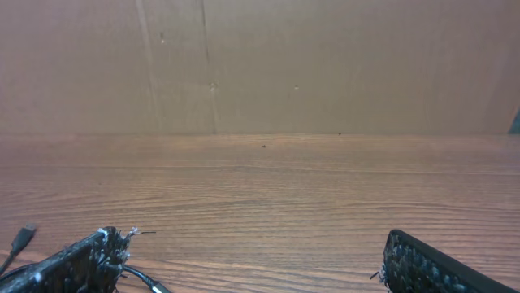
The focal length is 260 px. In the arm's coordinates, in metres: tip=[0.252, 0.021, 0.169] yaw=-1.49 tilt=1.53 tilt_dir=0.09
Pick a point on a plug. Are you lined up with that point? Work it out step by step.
Plug: pixel (24, 236)
Spot straight below the gripper: below the picture
Offset right in the picture ≈ -0.329 m
Offset up in the picture ≈ 0.190 m
Picture right, in the arm's axes = (cos(yaw), sin(yaw)) = (cos(-1.49), sin(-1.49)) = (0.081, -0.997)
Picture up, in the arm's axes = (-sin(yaw), cos(yaw)) = (0.997, 0.081)
Move = offset right * picture right + offset up * picture up = -0.329 * (0.081, -0.997) + 0.190 * (0.997, 0.081) = (0.163, 0.343) m
Goal = tip + move = (0.252, 0.021) + (0.163, 0.343) = (0.415, 0.364) m
Length of the move = sqrt(0.163^2 + 0.343^2) = 0.380 m
Lined up (within 0.02 m)? 0.380 >= 0.02, so no
